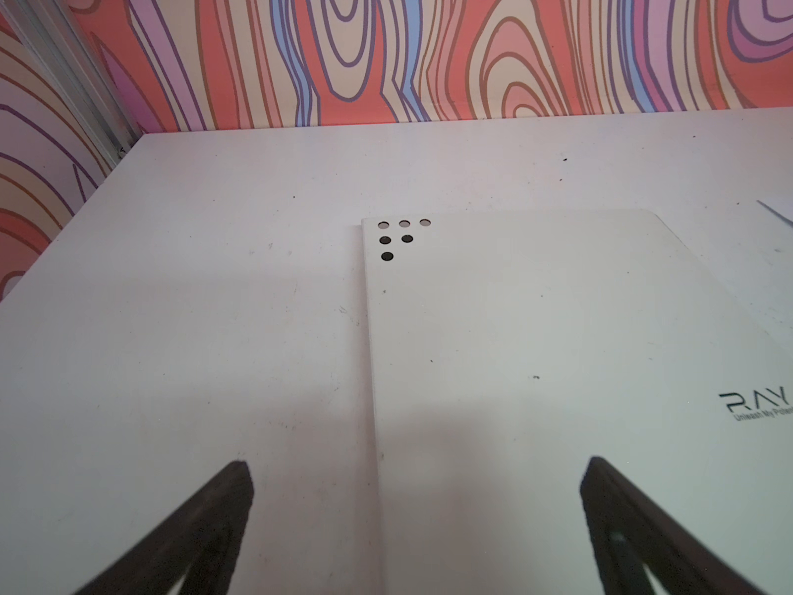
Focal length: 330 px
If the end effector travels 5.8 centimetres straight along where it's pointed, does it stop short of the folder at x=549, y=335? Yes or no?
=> Yes
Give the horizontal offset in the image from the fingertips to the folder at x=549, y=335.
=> Right 3.3 inches
